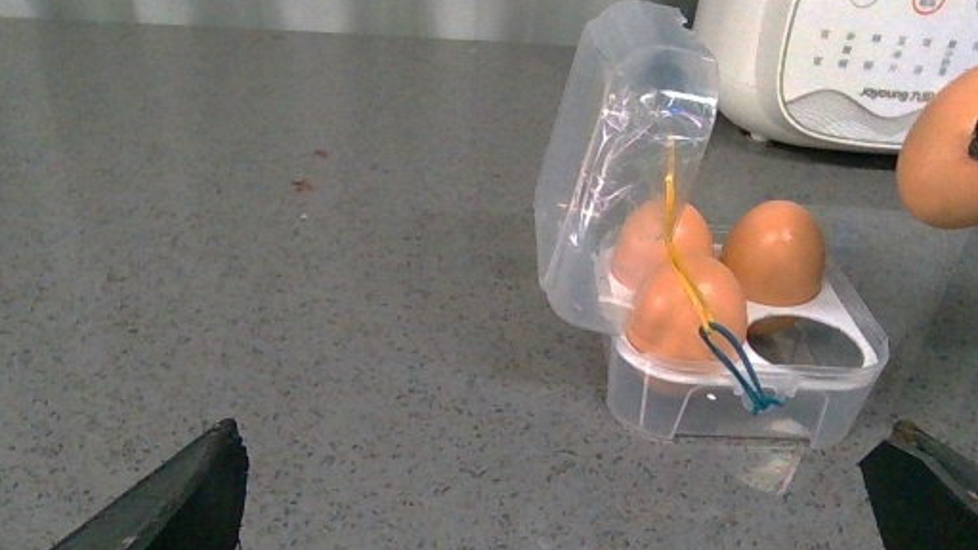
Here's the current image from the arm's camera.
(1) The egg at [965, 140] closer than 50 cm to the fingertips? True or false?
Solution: true
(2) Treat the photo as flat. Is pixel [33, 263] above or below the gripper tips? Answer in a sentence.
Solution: Pixel [33, 263] appears above the gripper tips in the photo.
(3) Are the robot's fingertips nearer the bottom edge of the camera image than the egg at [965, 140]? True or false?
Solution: True.
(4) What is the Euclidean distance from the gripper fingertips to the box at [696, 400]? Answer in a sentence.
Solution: The gap is 17.8 cm.
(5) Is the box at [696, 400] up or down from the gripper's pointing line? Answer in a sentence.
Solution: The gripper should go down.
